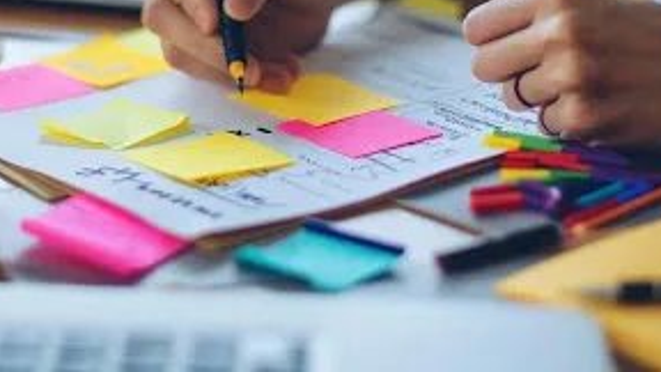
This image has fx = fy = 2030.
The pink sticky note seen at (104,237) has a depth from the camera of 97.9 cm.
The longest visible dimension of the pink sticky note seen at (104,237) is 7.8 cm.
From one end to the other, the yellow sticky note seen at (212,159) is roughly 8.7 cm.
Measured along its longest side, the blue sticky note seen at (322,258) is about 7.6 cm.
The depth of the yellow sticky note seen at (212,159) is 106.5 cm.
The blue sticky note seen at (322,258) lies at roughly 96.0 cm from the camera.
